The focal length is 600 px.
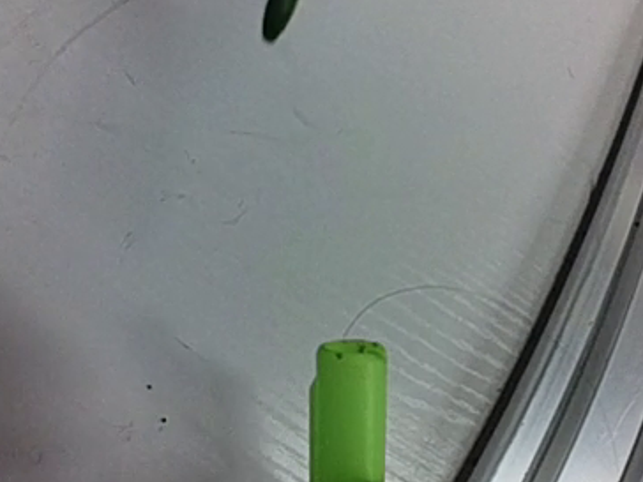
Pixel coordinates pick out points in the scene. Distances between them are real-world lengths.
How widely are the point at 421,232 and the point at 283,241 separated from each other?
4.2 centimetres

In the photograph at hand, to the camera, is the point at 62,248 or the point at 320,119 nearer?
the point at 62,248

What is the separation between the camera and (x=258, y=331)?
0.158m

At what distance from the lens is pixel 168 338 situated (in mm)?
152

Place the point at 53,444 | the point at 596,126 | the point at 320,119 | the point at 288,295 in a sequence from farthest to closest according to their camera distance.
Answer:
the point at 596,126
the point at 320,119
the point at 288,295
the point at 53,444

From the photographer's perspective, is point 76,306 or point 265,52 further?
point 265,52

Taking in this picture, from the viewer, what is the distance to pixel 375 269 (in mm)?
171

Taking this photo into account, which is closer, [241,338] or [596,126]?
[241,338]

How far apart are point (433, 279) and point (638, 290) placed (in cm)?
7.1

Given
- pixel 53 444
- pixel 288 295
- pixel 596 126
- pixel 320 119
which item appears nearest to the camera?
pixel 53 444

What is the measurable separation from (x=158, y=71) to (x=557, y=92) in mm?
145

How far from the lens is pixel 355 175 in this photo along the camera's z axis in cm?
18.0

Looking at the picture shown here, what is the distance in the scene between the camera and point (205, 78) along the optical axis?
0.180m

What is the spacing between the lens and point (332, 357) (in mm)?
88

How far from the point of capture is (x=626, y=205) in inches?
7.42

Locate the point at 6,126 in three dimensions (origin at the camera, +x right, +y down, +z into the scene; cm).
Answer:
(-9.4, -3.3, 16.1)

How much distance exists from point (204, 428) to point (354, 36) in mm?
136

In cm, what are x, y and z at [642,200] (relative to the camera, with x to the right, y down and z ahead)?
(11.3, -1.3, 19.1)

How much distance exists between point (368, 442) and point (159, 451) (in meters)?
0.075

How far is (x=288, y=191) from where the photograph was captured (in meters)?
0.174

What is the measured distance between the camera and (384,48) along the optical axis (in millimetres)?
200

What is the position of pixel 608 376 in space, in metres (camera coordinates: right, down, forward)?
(0.086, 0.042, 0.164)

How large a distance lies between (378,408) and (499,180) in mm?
123
